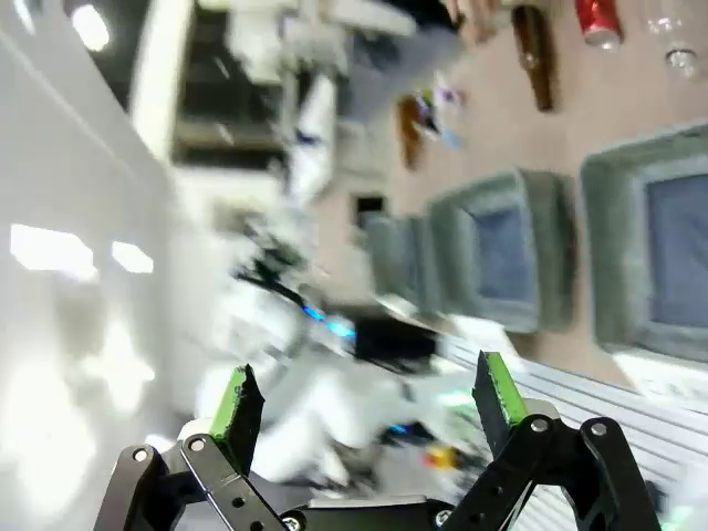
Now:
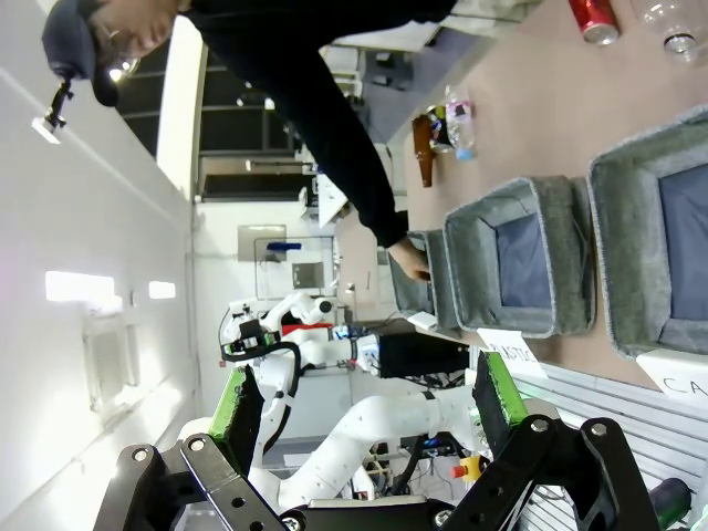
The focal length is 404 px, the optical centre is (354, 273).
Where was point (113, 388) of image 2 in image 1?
[85, 362]
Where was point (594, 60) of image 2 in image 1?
[593, 63]
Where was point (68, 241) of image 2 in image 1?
[44, 211]
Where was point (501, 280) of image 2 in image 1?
[481, 270]
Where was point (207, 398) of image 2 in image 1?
[177, 377]
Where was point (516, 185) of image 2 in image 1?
[502, 176]
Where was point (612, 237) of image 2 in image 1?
[598, 237]
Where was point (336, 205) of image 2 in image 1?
[315, 184]
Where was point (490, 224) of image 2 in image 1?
[473, 213]
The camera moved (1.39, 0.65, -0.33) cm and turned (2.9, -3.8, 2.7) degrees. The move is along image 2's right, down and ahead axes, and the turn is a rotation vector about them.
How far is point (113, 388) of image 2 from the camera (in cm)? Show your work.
In image 1: (85, 362)
Lens distortion: too large to triangulate
Estimated depth ≈ 250.9 cm
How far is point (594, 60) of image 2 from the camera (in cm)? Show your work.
In image 1: (593, 63)
Lens distortion: too large to triangulate
Estimated depth ≈ 43.9 cm
